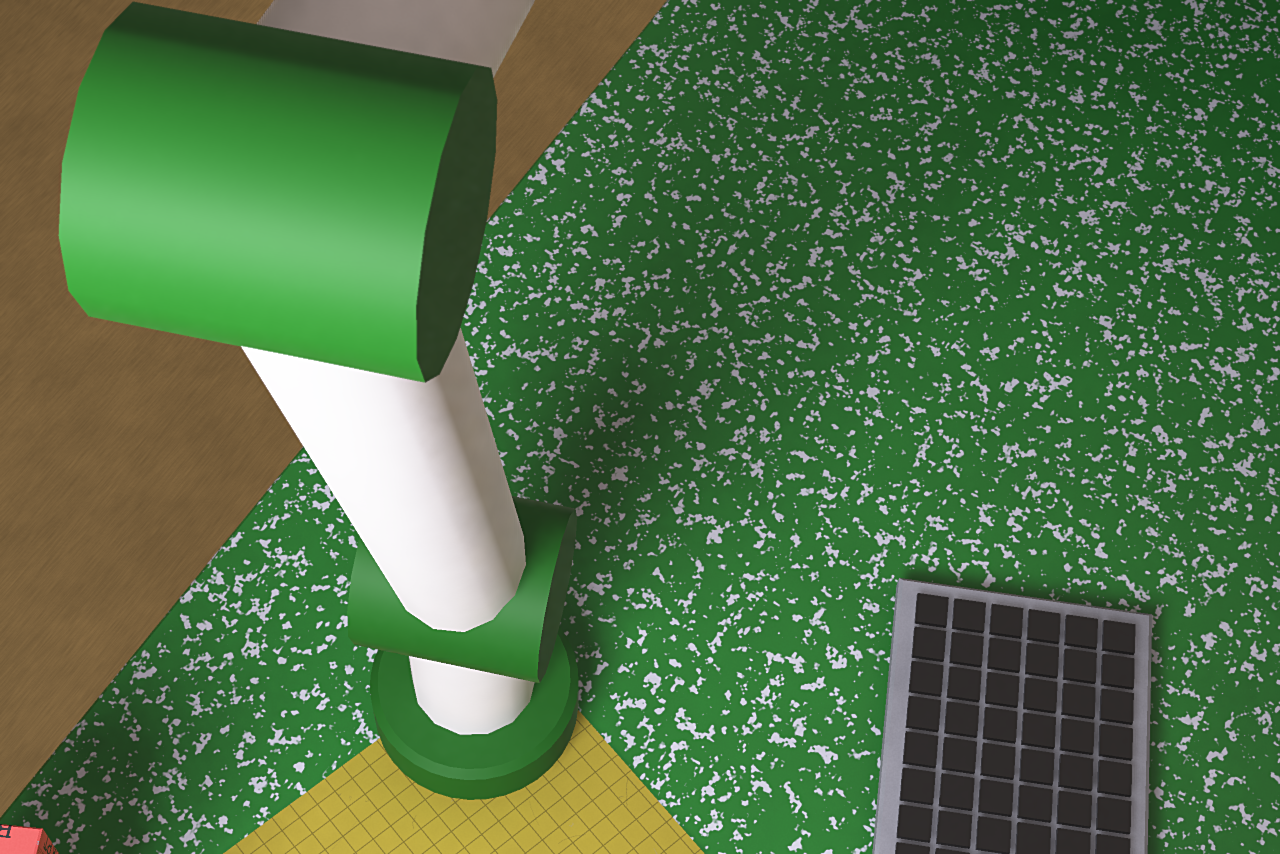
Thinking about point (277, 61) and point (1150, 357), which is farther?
point (1150, 357)

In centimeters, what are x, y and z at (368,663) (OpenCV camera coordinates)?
(-13.7, 11.9, 103.2)

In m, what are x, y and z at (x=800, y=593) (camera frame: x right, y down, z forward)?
(0.083, 0.086, 1.060)

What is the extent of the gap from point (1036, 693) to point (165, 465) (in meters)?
0.982

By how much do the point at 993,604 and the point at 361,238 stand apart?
649 mm

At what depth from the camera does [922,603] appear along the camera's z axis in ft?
3.414

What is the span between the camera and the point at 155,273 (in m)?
0.466

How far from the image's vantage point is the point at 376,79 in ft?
1.516

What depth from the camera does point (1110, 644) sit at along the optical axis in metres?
1.032

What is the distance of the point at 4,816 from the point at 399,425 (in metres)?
0.501

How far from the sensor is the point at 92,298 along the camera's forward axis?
47.8 centimetres

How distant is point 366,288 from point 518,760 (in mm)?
548

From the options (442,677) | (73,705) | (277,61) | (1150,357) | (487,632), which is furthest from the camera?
(73,705)

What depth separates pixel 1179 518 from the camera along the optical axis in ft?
3.575

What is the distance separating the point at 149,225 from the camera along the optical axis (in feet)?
1.507

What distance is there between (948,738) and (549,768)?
196mm

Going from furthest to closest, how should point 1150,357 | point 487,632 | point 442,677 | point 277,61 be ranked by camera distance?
point 1150,357
point 442,677
point 487,632
point 277,61

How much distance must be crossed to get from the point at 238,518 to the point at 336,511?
0.708 meters

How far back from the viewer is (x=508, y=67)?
201.9 cm

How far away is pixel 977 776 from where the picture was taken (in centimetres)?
99.8

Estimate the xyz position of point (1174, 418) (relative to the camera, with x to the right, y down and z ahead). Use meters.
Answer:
(0.292, -0.005, 1.121)

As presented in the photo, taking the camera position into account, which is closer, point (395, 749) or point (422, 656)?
point (422, 656)
